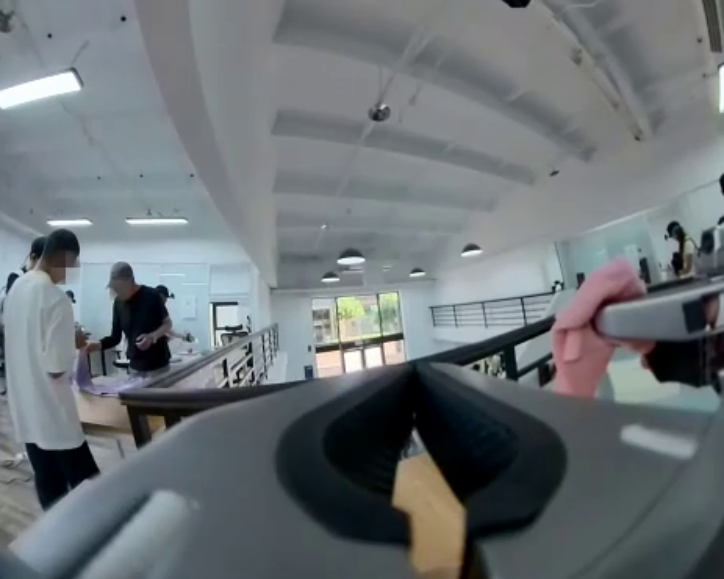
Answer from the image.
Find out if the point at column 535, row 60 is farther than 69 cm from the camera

Yes.

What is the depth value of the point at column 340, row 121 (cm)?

About 298.6 cm.

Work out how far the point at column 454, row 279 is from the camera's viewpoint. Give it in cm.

715.1 cm or so.

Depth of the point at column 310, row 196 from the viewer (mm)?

Approximately 4821 mm.

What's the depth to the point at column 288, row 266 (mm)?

7747 mm from the camera.

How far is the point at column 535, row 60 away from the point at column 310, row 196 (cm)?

Roughly 461.3 cm in a straight line.

